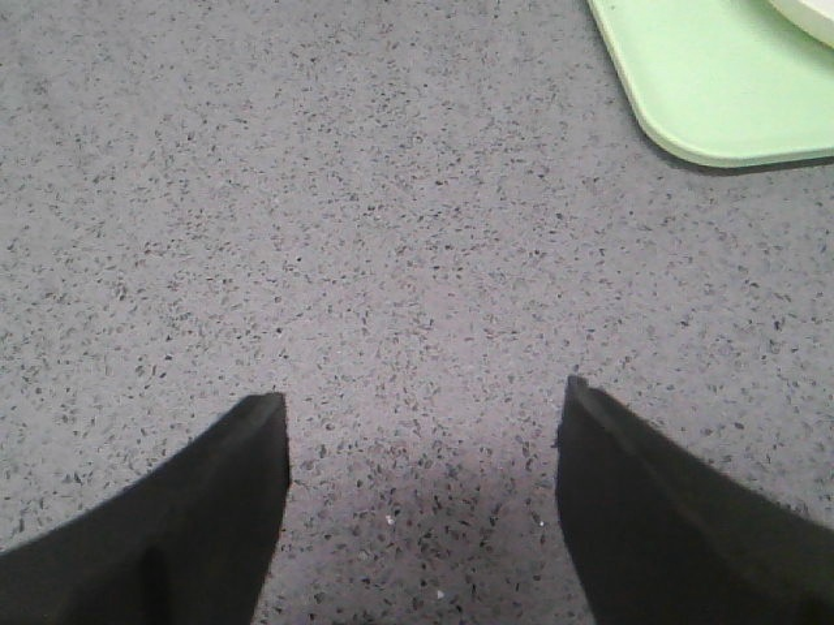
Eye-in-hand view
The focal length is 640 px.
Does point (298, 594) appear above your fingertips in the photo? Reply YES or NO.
NO.
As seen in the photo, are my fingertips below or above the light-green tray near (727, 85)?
The fingertips appear below the light-green tray near (727, 85) in the photo.
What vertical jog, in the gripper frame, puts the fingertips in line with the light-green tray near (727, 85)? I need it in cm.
A correction of 5.4 centimeters up.
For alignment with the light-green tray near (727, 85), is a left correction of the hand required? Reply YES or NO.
NO
